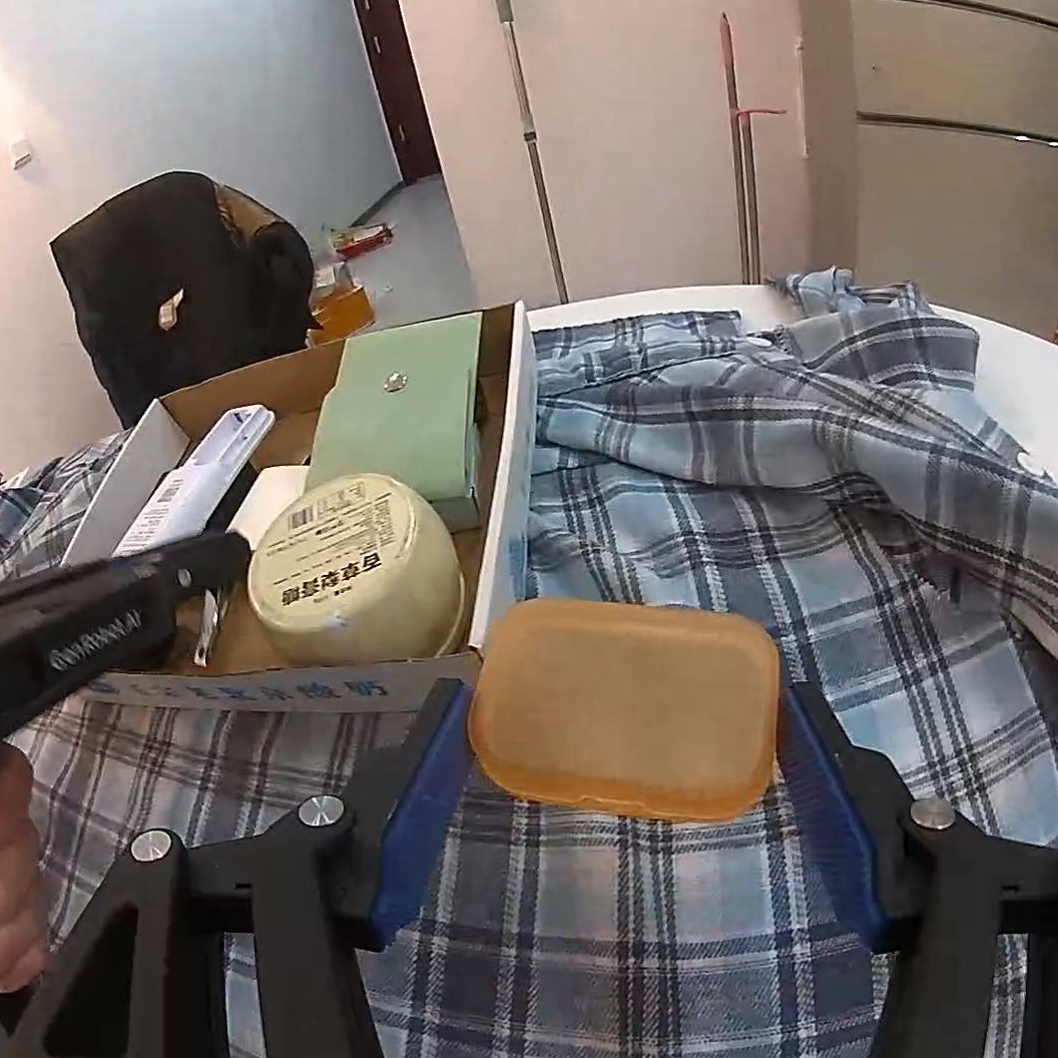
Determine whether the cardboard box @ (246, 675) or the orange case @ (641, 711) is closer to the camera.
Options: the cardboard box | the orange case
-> the orange case
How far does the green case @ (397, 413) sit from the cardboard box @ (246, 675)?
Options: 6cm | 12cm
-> 12cm
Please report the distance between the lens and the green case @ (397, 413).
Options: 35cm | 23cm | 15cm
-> 23cm
